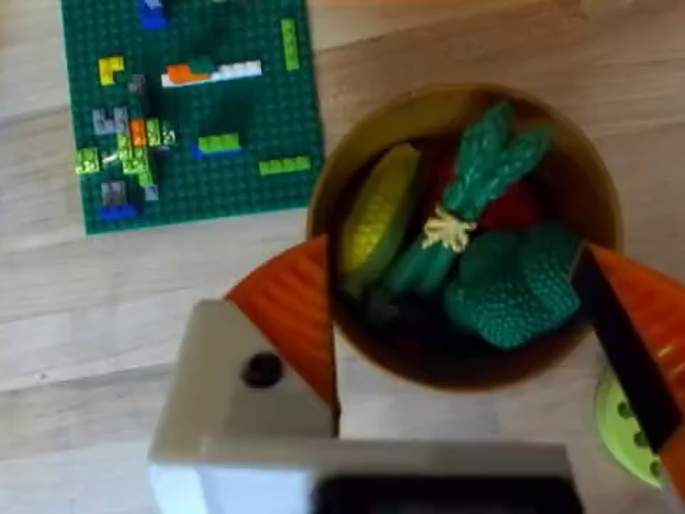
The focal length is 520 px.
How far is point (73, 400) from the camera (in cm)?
35.0
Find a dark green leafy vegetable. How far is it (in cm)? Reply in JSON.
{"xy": [490, 154], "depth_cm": 23.7}
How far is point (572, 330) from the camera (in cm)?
23.1
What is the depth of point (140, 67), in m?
0.360
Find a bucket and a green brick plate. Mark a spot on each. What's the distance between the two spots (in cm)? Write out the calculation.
Bucket: pixel (587, 172), depth ≈ 24.3 cm
Green brick plate: pixel (194, 107), depth ≈ 35.3 cm
Gap across the image ≈ 22.0 cm
Depth gap = 35.3 - 24.3 = 11.0 cm
Total distance = sqrt(gap across the image^2 + depth gap^2) = sqrt(22.0^2 + 11.0^2) = 24.6 cm
